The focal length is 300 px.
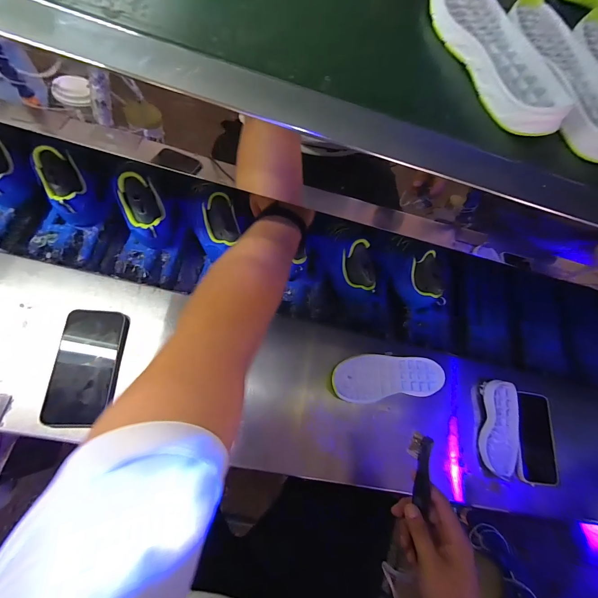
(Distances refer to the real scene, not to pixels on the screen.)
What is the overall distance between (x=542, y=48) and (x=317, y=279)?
44.4 centimetres

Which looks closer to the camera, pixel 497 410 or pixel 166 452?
pixel 166 452

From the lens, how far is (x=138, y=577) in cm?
13.9

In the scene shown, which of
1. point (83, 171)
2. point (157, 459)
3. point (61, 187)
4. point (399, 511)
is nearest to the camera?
point (157, 459)

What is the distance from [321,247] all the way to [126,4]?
0.44 metres

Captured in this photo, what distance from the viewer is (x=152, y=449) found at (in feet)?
0.59

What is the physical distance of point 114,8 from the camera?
0.773ft

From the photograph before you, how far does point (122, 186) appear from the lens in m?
0.50

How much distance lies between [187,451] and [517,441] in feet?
1.98

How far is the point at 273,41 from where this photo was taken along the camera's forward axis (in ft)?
0.85

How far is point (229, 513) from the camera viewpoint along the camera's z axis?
3.401 feet

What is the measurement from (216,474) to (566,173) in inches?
17.07

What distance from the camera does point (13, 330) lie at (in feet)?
1.46

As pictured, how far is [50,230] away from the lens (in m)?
0.54

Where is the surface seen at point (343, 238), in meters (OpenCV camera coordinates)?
(0.090, -0.123, 0.610)

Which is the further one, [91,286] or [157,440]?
[91,286]

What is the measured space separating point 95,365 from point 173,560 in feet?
1.21

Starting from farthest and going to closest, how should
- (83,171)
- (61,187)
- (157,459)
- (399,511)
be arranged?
(83,171) > (61,187) > (399,511) > (157,459)

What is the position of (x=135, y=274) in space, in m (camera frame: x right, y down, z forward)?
(-0.295, -0.045, 0.546)

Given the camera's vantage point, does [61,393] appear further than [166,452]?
Yes

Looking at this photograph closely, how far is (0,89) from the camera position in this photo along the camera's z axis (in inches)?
26.87

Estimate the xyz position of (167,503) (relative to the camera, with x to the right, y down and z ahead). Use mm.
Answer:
(-72, 111, 164)

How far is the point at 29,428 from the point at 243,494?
873 millimetres
